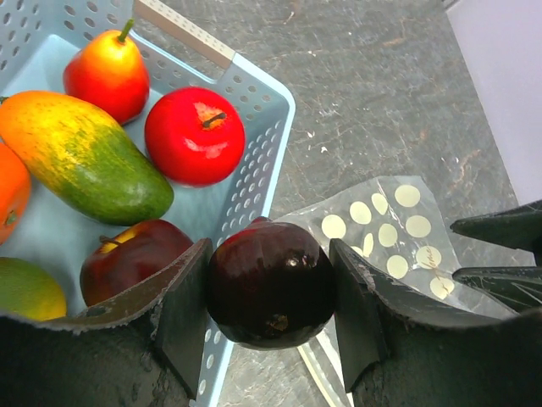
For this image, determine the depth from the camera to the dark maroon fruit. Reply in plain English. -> About 0.114 metres.
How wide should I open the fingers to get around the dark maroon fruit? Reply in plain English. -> Around 0.048 metres across.
